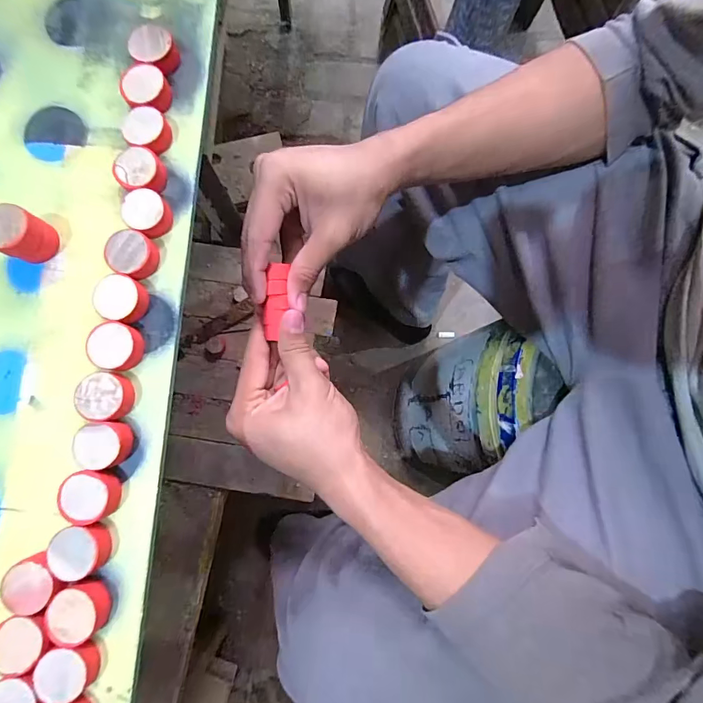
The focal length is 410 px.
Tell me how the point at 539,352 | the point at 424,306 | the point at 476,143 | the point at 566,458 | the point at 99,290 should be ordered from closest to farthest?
the point at 99,290, the point at 476,143, the point at 566,458, the point at 539,352, the point at 424,306

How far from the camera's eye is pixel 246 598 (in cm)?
76.7

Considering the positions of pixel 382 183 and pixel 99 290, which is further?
pixel 382 183

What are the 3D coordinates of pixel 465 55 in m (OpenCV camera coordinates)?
(0.107, -0.279, 0.384)

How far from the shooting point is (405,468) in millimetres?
792

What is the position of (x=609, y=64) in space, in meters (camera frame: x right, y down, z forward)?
(0.181, -0.202, 0.290)

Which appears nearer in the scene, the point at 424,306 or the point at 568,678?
the point at 568,678

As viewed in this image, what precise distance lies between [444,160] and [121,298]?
0.755ft

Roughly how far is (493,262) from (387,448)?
48.5cm

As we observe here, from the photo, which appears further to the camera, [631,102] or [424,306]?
[424,306]

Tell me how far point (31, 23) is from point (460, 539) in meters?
0.384

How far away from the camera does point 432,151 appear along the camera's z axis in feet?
0.926

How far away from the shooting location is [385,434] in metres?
0.809

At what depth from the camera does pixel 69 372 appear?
0.188 metres

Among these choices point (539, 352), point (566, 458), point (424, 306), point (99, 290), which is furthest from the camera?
point (424, 306)

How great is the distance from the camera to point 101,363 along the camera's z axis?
18.5 centimetres

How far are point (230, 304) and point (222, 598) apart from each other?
1.795 feet

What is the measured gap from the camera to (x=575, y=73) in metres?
0.295

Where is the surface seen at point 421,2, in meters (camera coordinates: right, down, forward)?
(0.116, -0.583, 0.677)

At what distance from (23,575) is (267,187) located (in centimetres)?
22.5

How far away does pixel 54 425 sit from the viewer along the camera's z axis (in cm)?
18.7

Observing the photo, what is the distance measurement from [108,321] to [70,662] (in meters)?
0.144

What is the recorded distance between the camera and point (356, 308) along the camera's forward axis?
839 millimetres
